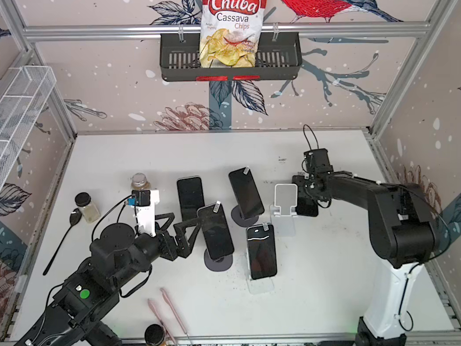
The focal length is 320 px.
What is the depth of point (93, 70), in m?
1.08
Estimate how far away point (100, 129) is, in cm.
126.9
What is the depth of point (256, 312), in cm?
82.6
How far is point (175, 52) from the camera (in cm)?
96.0
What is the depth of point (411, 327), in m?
0.66
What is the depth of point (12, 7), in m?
0.88
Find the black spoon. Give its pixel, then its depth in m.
(75, 216), 0.990 m
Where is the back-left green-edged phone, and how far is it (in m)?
(191, 196), 0.897 m
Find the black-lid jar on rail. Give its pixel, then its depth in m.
(155, 333), 0.701 m
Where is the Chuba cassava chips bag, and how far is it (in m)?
(232, 9), 0.843 m
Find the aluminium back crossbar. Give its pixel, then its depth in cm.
(175, 31), 92.5 cm
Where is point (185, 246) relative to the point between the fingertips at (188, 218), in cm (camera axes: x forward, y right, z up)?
-8.8, 0.0, -3.6
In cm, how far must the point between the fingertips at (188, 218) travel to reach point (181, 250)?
9.8
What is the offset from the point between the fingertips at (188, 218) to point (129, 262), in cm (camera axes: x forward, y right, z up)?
-15.8, -9.2, -4.5
